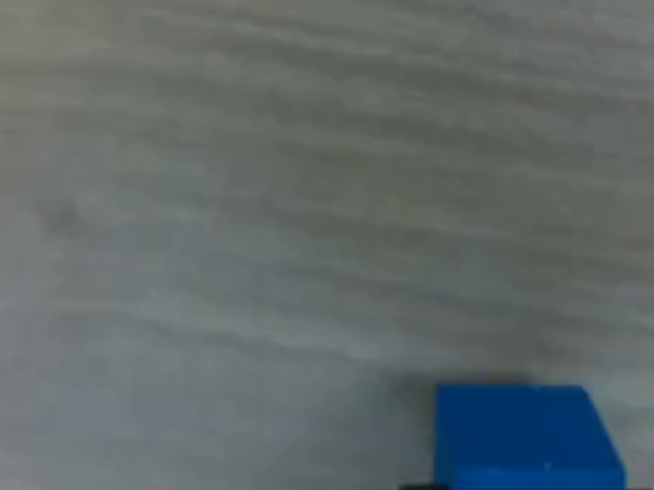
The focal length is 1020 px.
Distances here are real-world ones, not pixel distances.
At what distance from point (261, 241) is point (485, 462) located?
0.176ft

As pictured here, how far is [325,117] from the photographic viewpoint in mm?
168

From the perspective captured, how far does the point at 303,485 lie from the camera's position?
195 mm

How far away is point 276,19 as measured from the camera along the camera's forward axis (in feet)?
0.534

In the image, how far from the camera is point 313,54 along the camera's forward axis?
0.540ft

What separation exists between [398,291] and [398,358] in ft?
0.043

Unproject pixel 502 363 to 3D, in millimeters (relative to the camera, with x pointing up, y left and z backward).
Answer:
(-21, -31, -184)

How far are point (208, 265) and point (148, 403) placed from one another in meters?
0.030

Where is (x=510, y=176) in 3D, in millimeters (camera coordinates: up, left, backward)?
(12, -31, -171)

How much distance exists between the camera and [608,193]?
17.1cm

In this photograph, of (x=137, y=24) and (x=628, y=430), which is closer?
(x=137, y=24)

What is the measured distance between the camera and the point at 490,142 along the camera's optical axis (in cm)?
16.9

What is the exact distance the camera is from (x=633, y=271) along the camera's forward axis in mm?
176

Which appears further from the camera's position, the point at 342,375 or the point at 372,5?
the point at 342,375

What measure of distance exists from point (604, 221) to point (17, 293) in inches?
4.06

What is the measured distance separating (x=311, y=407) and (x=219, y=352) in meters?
0.020

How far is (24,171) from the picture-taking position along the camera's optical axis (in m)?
0.174

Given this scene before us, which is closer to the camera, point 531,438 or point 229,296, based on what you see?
point 531,438

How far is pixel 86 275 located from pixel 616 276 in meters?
0.092

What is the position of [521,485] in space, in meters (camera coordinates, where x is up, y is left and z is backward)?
(-0.035, -0.028, -0.150)

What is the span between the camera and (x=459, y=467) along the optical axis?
0.151 meters
